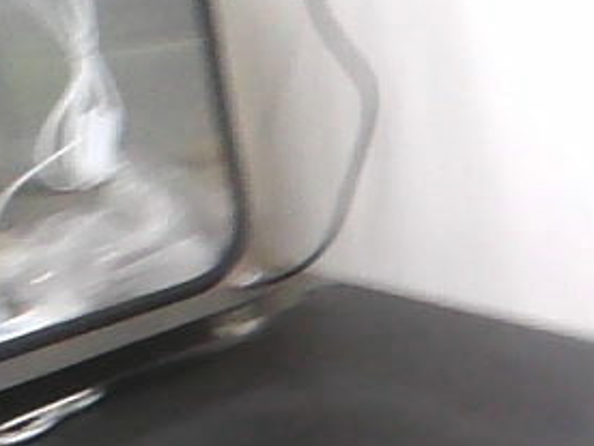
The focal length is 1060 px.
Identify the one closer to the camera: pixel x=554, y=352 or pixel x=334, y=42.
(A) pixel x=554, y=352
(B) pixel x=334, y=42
A
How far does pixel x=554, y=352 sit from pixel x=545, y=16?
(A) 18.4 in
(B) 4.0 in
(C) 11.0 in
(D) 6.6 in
C
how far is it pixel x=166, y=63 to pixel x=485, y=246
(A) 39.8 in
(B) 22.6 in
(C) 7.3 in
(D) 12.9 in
D
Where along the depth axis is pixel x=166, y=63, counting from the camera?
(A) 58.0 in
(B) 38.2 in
B
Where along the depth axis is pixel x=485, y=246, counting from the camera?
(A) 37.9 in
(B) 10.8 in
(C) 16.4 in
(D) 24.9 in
A
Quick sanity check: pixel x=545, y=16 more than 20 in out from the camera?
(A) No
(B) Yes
B
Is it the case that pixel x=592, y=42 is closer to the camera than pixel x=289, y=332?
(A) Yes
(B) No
A
